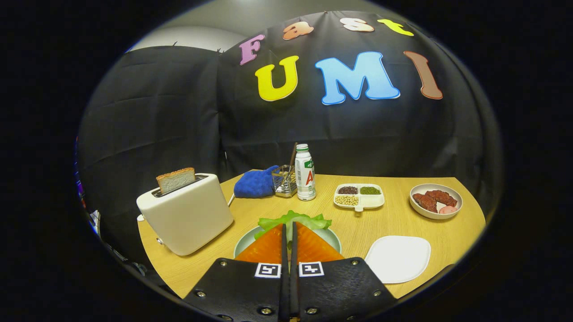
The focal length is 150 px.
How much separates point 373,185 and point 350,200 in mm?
147

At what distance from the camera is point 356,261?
0.061 metres

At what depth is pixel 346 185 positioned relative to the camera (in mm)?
533

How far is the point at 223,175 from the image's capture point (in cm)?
114.3

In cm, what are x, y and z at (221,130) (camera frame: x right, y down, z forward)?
(-54.5, -32.7, 103.9)

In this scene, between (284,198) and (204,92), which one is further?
(204,92)

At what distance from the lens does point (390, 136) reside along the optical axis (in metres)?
0.499

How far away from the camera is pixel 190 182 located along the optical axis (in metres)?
0.285

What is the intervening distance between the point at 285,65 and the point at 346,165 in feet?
2.336

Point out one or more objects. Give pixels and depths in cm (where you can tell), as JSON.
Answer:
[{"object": "desk", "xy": [394, 219], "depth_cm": 29.3}, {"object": "blue cloth", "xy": [255, 182], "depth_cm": 56.3}, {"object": "pale round plate", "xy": [245, 243]}, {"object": "round bowl", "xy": [436, 201]}, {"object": "small wire holder", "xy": [285, 181]}, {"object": "divided dish", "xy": [359, 196], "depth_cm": 42.7}]

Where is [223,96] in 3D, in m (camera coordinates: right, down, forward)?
(-0.525, -0.624, 0.929)

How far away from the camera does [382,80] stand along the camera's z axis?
1.364 feet

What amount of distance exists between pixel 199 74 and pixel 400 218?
59.62 inches

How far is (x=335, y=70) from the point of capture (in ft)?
1.686

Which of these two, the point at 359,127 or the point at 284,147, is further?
the point at 284,147

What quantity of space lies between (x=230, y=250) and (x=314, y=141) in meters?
0.617

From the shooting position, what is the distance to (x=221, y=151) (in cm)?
110.6

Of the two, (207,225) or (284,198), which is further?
(284,198)
